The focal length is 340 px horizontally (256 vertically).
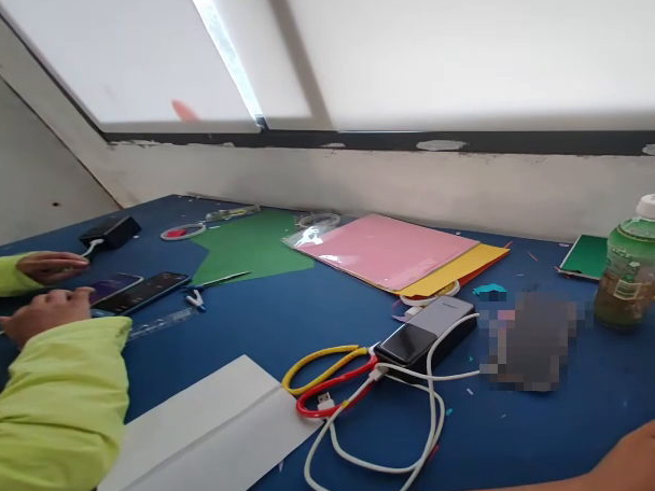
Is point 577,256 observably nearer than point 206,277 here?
Yes

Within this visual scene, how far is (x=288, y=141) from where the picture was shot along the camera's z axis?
2.927 ft

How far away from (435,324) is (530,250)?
295 mm

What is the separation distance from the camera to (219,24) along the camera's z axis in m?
0.757

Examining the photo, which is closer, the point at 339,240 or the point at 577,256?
the point at 577,256

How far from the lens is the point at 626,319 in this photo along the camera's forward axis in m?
0.312

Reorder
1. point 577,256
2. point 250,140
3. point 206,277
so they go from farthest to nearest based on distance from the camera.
1. point 250,140
2. point 206,277
3. point 577,256

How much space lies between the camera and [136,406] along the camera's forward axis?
1.528 ft

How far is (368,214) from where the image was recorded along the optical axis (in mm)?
863

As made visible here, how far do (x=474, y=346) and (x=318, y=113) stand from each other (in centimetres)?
68.2

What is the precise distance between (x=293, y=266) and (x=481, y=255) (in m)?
0.347

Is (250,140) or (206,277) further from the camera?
(250,140)

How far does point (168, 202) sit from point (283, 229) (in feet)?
2.220

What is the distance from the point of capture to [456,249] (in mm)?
586

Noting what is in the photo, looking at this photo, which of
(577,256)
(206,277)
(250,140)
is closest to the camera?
(577,256)

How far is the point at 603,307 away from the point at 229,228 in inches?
33.52

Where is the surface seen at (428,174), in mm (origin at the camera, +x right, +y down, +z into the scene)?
(195, -188, 656)

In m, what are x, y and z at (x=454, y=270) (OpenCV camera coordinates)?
(0.199, 0.054, 0.518)

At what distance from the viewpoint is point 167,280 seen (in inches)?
29.71

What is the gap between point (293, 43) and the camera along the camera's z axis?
2.236 feet

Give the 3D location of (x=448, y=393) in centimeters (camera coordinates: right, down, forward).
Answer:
(12.4, 20.9, 33.9)

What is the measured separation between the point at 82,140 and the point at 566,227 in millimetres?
1845

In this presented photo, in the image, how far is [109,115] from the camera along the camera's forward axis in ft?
5.172
